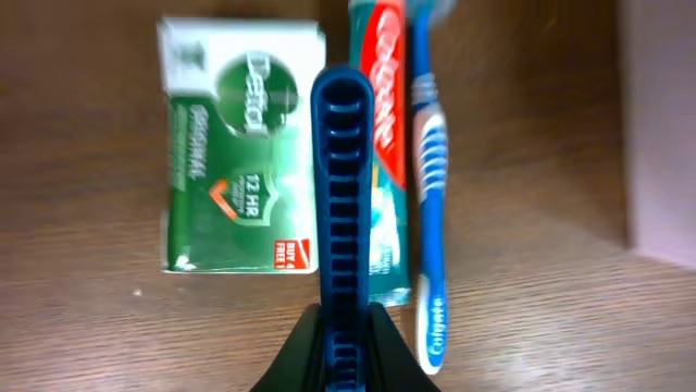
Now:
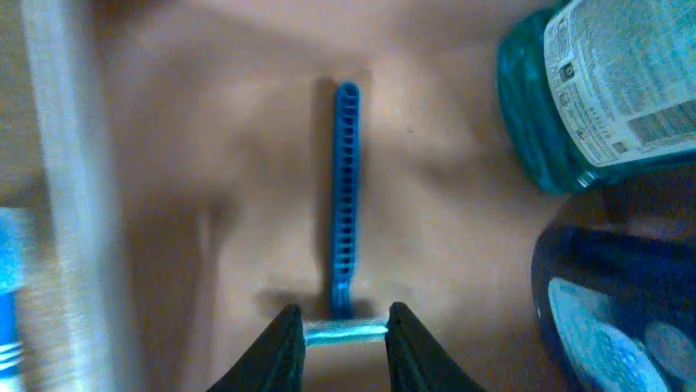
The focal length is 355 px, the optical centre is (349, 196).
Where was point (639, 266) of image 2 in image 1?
out of view
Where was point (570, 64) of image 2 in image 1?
out of view
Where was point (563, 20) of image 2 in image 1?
out of view
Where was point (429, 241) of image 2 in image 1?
out of view
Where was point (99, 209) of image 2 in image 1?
out of view
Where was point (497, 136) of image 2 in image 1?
out of view
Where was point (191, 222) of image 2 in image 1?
out of view
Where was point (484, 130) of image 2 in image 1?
out of view
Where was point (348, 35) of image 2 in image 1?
out of view
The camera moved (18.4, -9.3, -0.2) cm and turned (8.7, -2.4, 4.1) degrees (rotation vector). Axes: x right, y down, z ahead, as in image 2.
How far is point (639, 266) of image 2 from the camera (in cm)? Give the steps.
Same point in image 1: out of view, so can't triangulate
Depth ≈ 11.9 cm
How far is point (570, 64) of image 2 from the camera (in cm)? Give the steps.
Same point in image 1: out of view, so can't triangulate
Depth ≈ 12.4 cm
